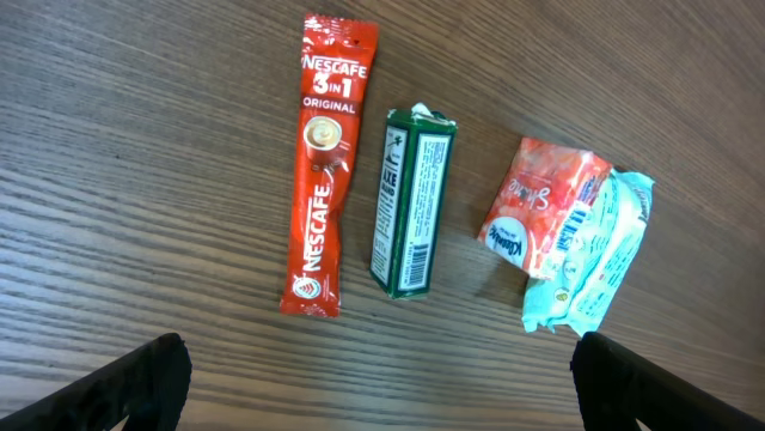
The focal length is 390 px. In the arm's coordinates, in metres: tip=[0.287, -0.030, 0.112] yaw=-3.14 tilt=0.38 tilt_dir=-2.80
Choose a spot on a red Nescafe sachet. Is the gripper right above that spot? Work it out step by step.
Red Nescafe sachet: pixel (325, 180)
Going straight down, the gripper lands at: (301, 212)
Error right in the image ~ 0.012 m
Error up in the image ~ 0.016 m
Image right, in the arm's axes = (cos(yaw), sin(yaw)) = (cos(-3.14), sin(-3.14)) = (-1.000, -0.002)
Image up, in the arm's axes = (-sin(yaw), cos(yaw)) = (0.002, -1.000)
Move = error right * image right + error up * image up = 0.012 * (-1.000, -0.002) + 0.016 * (0.002, -1.000) = (-0.012, -0.016) m
Target = tip + move = (0.287, -0.030) + (-0.012, -0.016) = (0.275, -0.046) m
Length of the move = sqrt((-0.012)**2 + (-0.016)**2) = 0.02000 m
Lined up (within 0.02 m)? 0.02000 >= 0.02, so no
